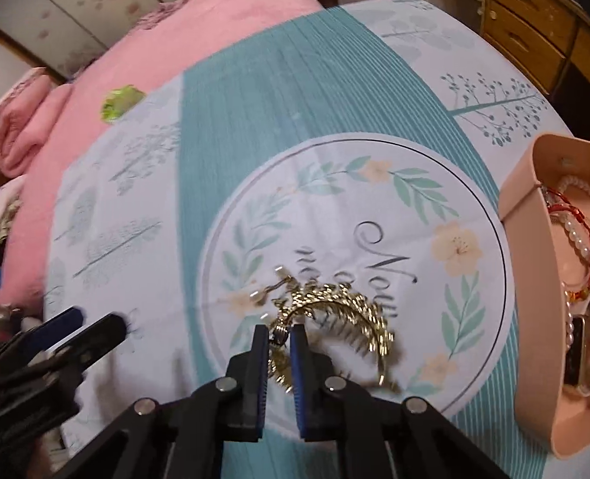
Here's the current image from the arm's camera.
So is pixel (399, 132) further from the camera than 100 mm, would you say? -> Yes.
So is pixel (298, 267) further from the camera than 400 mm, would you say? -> No.
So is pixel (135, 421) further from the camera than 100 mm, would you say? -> No.
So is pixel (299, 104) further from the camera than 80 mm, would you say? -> Yes.
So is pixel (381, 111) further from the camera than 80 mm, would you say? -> Yes.
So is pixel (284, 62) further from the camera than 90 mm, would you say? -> Yes.
